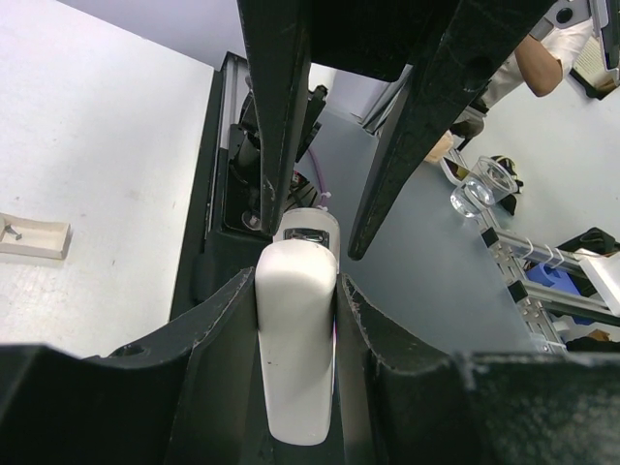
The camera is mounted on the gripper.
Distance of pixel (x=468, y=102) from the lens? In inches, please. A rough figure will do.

Approximately 4 inches.

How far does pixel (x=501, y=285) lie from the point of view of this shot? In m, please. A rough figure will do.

Depth: 0.64 meters.

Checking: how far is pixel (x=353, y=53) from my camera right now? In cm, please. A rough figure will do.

The depth is 13 centimeters.

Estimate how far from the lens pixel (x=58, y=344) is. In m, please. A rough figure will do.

Depth: 0.28 meters.

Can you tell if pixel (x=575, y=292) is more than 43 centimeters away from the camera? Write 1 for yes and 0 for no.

1

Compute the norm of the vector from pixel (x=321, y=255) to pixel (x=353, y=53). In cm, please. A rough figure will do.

That's roughly 7 centimeters.

